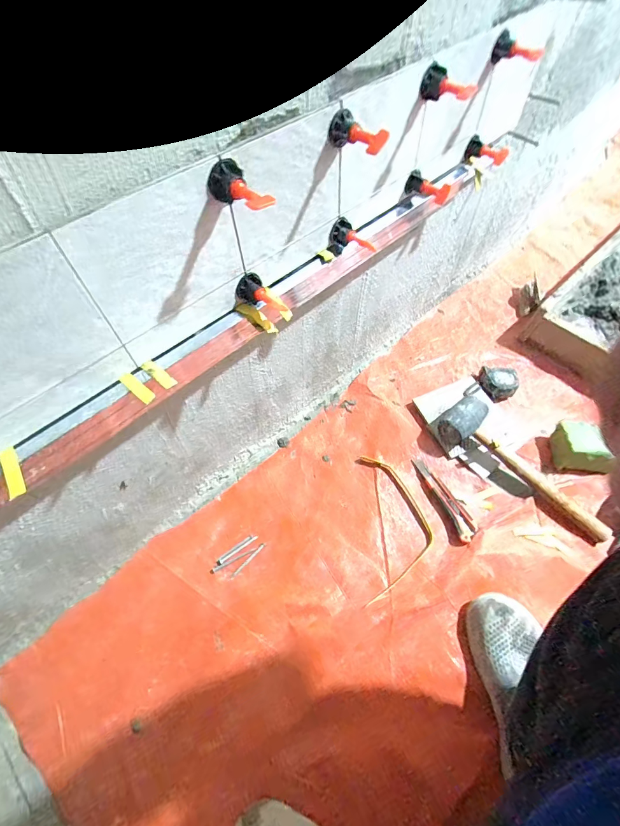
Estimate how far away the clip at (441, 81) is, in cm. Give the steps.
Endpoints: (419, 87), (478, 87)
Actual span ≈ 6.7 cm
Span in pixels = 478 - 419 = 59 px
Focal length ≈ 370 px
Depth = focal length · actual span / span in pixels = 370 · 6.7 / 59 = 42.0 cm
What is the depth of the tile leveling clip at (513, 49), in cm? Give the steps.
Endpoints: (492, 49), (544, 50)
Actual span ≈ 6.7 cm
Span in pixels = √((544 - 492)² + (50 - 49)²) = 52 px
Depth = focal length · actual span / span in pixels = 370 · 6.7 / 52 = 47.7 cm
